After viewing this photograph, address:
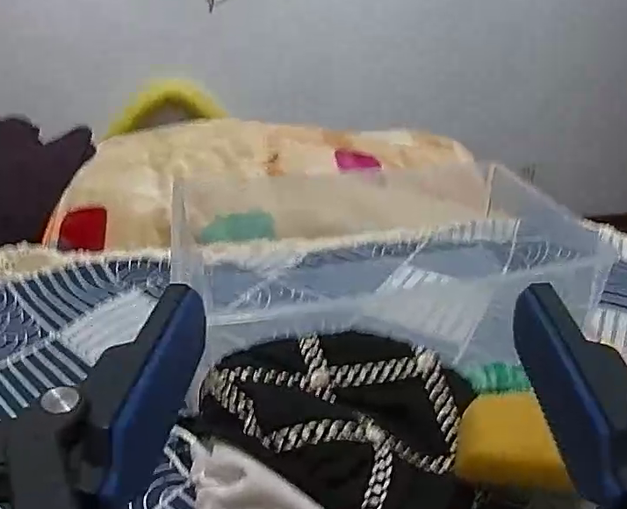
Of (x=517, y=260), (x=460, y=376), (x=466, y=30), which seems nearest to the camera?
(x=460, y=376)

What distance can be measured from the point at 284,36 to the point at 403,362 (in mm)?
1478

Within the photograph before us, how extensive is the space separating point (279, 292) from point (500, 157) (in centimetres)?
170.2

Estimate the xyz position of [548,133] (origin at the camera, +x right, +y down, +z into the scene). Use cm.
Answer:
(89.3, -44.0, 187.8)

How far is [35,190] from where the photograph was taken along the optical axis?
0.722 metres

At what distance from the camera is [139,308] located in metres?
0.364

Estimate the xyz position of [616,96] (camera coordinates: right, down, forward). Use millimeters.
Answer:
(1224, -604, 1867)

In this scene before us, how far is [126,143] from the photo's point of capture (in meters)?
0.868

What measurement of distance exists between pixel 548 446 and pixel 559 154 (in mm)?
2012

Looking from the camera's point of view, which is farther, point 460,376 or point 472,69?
point 472,69

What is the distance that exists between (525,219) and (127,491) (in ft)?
1.195

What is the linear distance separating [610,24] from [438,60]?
773 mm

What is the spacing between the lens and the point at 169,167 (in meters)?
0.799

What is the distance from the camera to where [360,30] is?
1563 millimetres

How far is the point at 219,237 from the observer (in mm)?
401

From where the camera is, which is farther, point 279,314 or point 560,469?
point 279,314

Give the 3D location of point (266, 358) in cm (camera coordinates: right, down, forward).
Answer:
(-2.1, 4.7, 24.2)

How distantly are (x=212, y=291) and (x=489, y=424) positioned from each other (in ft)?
0.760

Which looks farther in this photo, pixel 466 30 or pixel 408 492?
pixel 466 30

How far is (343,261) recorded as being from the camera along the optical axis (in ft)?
1.381

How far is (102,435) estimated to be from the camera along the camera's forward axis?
0.079m

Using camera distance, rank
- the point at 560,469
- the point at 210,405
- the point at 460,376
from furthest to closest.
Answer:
the point at 460,376
the point at 210,405
the point at 560,469

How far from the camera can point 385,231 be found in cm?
44.0
